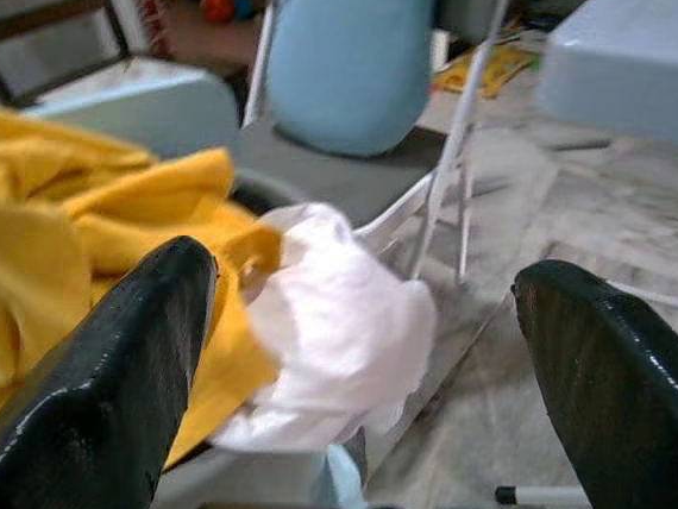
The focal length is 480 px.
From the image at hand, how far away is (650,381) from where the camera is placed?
0.215ft

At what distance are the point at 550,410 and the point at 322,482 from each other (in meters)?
0.485

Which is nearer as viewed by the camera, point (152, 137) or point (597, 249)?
point (152, 137)

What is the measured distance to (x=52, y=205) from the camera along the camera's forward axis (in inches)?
11.66

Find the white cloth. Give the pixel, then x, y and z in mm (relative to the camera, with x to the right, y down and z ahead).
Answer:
[330, 314], at (-6, 37, 296)

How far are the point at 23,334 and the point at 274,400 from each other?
12.3 cm

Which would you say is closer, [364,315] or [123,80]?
[364,315]

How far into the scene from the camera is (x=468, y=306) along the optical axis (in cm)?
108.3

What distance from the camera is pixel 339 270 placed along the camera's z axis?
0.322 meters

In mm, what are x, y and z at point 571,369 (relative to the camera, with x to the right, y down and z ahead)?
(40, 20, 84)

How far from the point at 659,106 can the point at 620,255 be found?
1054 millimetres

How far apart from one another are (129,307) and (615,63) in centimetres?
27.7

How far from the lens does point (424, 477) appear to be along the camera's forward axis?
0.832 m

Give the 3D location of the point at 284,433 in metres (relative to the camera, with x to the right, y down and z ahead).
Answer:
(-0.028, 0.093, 0.250)

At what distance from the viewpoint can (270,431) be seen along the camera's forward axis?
0.248 metres

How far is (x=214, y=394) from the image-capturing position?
0.247 metres

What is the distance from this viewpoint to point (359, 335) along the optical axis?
11.37 inches

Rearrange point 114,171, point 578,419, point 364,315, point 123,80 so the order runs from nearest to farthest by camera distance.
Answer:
point 578,419, point 364,315, point 114,171, point 123,80
